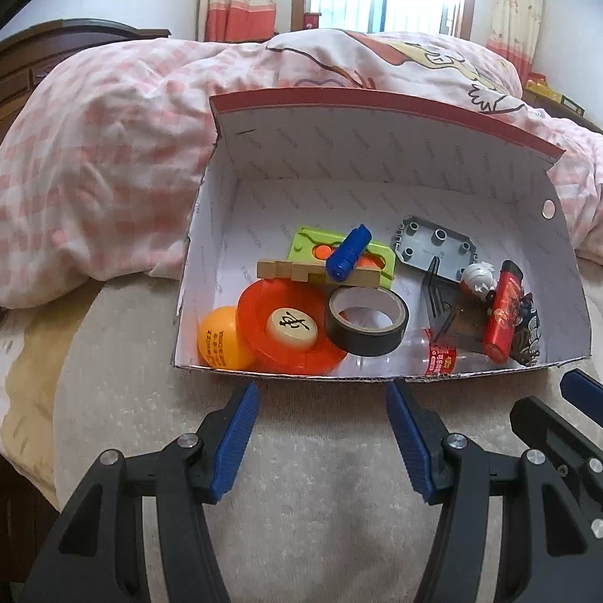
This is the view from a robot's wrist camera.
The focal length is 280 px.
Prompt: which one is more distant the pink quilt near [125, 181] or the black tape roll near [357, 340]
A: the pink quilt B: the black tape roll
Response: A

Prompt: Find the true width of the black tape roll near [357, 340].
A: 126 millimeters B: 76 millimeters C: 45 millimeters
Response: C

Prompt: Now find how far the pink quilt near [125, 181] is from the cardboard box near [336, 160].
A: 535 millimeters B: 368 millimeters C: 174 millimeters D: 253 millimeters
Response: C

